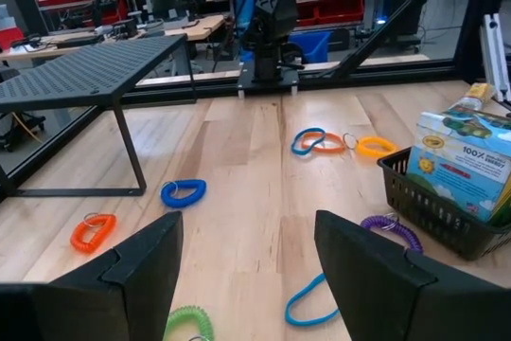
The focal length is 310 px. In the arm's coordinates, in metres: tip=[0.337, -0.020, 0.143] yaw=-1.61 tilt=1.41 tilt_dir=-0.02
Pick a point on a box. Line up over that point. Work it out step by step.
Box: pixel (465, 164)
Where the gripper would land: below the picture
Error right in the picture ~ 0.165 m
Error up in the picture ~ 0.116 m
Picture right, in the arm's axes = (cos(yaw), sin(yaw)) = (cos(-1.61), sin(-1.61)) = (-0.039, -0.999)
Picture up, in the arm's axes = (-sin(yaw), cos(yaw)) = (0.999, -0.039)
Move = error right * picture right + error up * picture up = 0.165 * (-0.039, -0.999) + 0.116 * (0.999, -0.039) = (0.109, -0.169) m
New position = tip + move = (0.337, -0.020) + (0.109, -0.169) = (0.446, -0.189) m
Length of the move = sqrt(0.109**2 + (-0.169)**2) = 0.201 m
Lined up before moving (within 0.02 m)? 0.201 >= 0.02, so no
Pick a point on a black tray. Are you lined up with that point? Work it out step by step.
Black tray: pixel (473, 238)
Where the gripper would land: below the picture
Error right in the picture ~ 0.170 m
Error up in the picture ~ 0.096 m
Picture right, in the arm's axes = (cos(yaw), sin(yaw)) = (cos(-1.61), sin(-1.61)) = (-0.039, -0.999)
Picture up, in the arm's axes = (-sin(yaw), cos(yaw)) = (0.999, -0.039)
Move = error right * picture right + error up * picture up = 0.170 * (-0.039, -0.999) + 0.096 * (0.999, -0.039) = (0.089, -0.174) m
New position = tip + move = (0.337, -0.020) + (0.089, -0.174) = (0.426, -0.194) m
Length of the move = sqrt(0.089**2 + (-0.174)**2) = 0.195 m
Lined up (within 0.02 m)? 0.195 >= 0.02, so no
